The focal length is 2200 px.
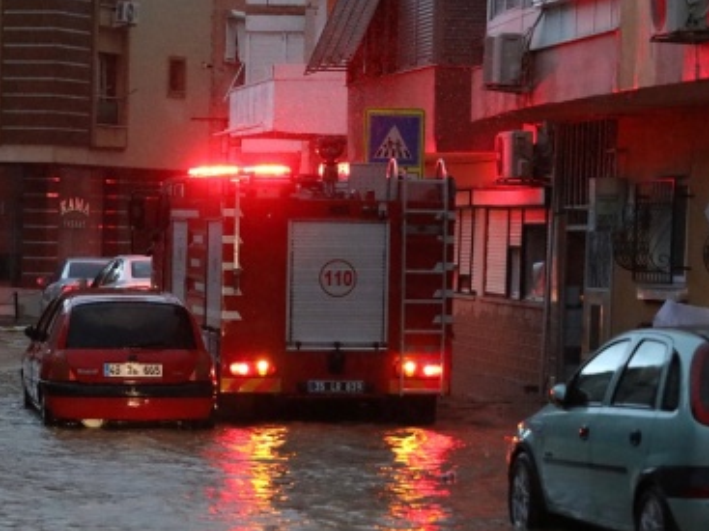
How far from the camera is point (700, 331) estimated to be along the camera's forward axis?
12689mm

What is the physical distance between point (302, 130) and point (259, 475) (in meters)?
22.8

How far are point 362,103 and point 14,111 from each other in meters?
25.3

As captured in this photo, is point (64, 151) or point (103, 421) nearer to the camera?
point (103, 421)

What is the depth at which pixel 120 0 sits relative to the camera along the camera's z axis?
6126 centimetres

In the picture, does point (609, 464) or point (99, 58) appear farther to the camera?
point (99, 58)

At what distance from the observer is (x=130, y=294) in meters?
23.2

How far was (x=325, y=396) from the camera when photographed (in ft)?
77.8

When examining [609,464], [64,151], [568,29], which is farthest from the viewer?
[64,151]

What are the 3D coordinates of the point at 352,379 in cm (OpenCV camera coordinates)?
(-2, 124, 2384)

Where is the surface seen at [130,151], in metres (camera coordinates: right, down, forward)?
(-6.34, -3.22, 62.06)

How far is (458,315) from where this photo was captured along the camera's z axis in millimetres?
33792

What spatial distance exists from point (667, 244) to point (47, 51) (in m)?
36.7

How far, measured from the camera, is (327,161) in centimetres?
2614

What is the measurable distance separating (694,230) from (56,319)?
6886 millimetres

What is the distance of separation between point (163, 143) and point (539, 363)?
116 feet

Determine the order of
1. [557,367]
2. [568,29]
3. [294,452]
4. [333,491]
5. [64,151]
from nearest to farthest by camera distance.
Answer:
[333,491], [294,452], [568,29], [557,367], [64,151]

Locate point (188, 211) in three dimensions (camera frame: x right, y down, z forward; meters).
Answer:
(-1.91, -0.62, 25.30)

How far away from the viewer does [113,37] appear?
6150 cm

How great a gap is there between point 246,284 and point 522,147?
621 cm

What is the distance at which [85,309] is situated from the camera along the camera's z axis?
2278 centimetres

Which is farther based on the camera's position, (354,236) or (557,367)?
(557,367)

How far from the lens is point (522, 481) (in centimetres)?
1483
